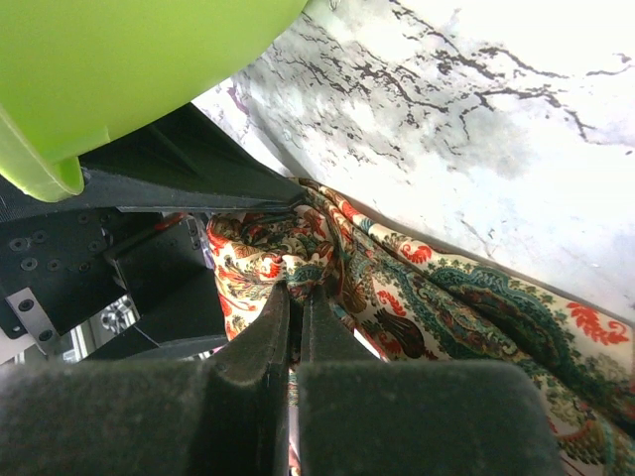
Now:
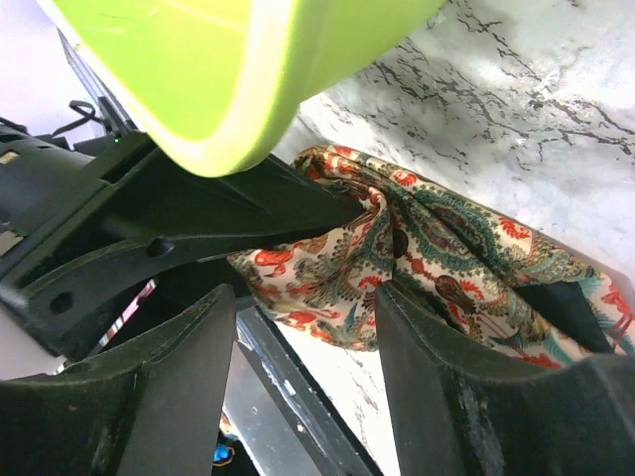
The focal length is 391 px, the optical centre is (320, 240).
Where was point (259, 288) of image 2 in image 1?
moved
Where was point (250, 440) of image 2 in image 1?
out of view
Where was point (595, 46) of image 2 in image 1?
out of view
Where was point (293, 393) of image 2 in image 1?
hidden
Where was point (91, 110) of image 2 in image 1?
hidden
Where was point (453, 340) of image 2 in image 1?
on the gripper
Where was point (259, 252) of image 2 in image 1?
moved
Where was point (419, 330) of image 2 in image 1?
on the gripper
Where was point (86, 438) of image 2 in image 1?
on the gripper
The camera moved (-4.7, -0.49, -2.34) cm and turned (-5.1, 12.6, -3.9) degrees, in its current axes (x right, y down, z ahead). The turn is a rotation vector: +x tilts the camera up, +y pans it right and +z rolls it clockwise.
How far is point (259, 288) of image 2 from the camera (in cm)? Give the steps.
Match in image 1: it moved, so can't triangulate
Depth ≈ 15.4 cm
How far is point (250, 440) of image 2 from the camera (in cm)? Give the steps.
Match in image 1: out of view, so can't triangulate
Depth ≈ 69.0 cm
